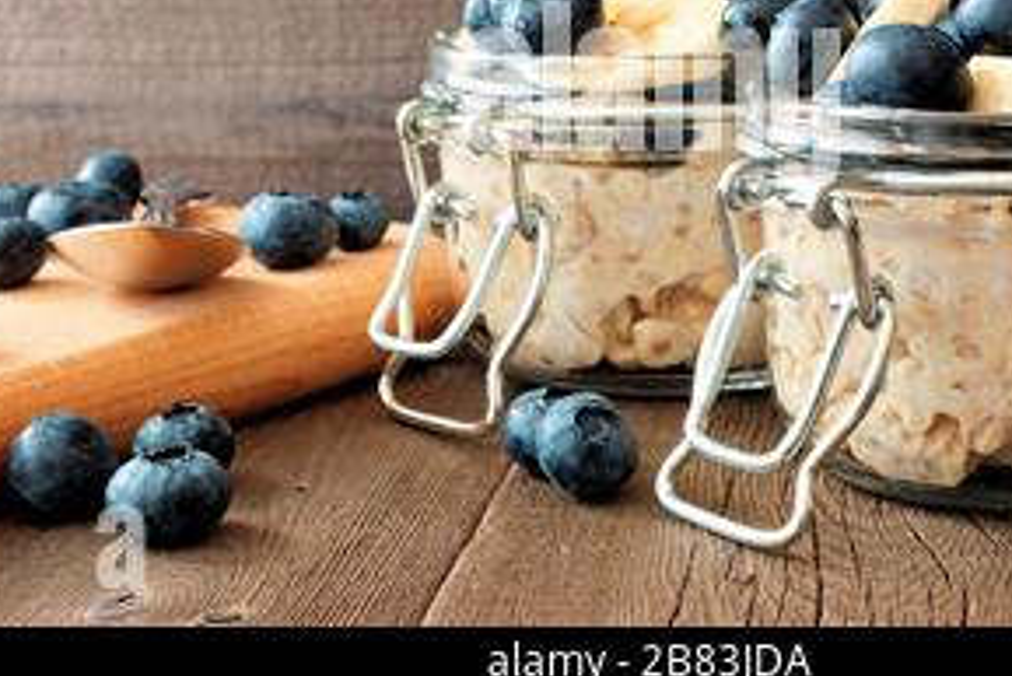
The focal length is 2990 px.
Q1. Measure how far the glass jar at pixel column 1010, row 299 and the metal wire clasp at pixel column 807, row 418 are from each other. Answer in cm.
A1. Approximately 3.4 cm.

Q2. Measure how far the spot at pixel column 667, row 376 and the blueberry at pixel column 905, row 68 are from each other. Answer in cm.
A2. Approximately 10.5 cm.

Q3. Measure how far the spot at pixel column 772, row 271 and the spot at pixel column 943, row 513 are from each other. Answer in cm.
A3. Approximately 4.4 cm.

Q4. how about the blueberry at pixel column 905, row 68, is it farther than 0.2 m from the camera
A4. Yes.

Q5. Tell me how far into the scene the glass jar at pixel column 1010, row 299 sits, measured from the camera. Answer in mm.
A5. Approximately 424 mm.

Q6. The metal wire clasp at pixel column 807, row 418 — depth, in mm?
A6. Approximately 428 mm.

